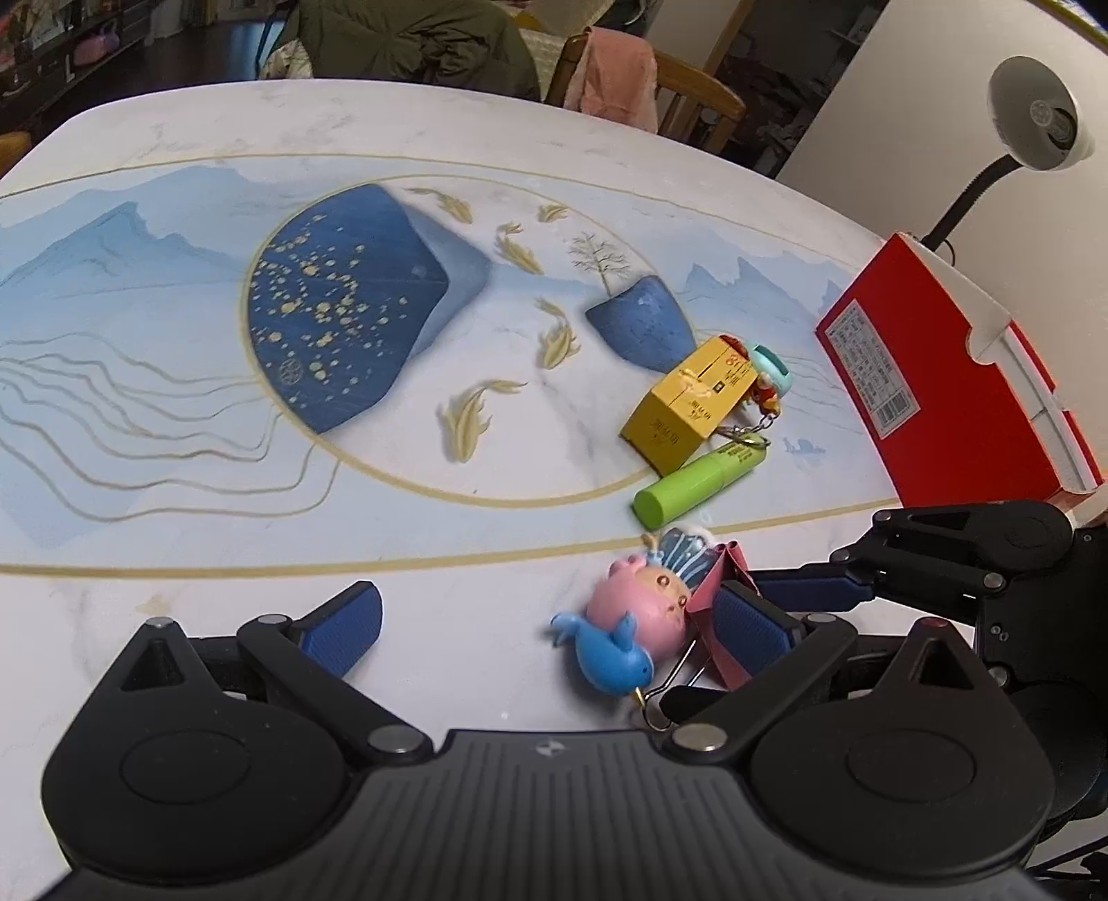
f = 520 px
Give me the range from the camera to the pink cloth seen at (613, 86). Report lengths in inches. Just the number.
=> 34.7
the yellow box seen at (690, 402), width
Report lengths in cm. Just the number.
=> 3.1
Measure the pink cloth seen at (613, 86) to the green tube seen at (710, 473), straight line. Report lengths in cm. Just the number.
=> 104.0
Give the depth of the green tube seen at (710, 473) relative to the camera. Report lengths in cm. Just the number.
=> 22.0
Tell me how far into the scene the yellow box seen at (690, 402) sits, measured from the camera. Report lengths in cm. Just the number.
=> 21.5
